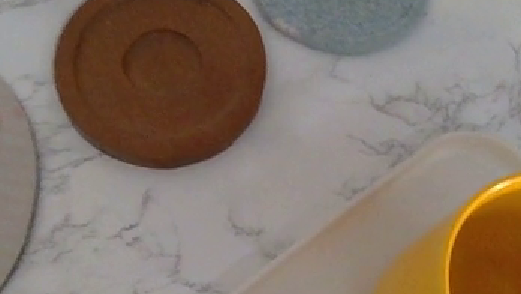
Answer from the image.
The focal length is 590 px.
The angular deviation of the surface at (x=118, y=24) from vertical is 90°.
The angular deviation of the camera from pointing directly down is 25°.
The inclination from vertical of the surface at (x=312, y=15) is 89°.
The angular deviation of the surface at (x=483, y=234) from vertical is 4°.
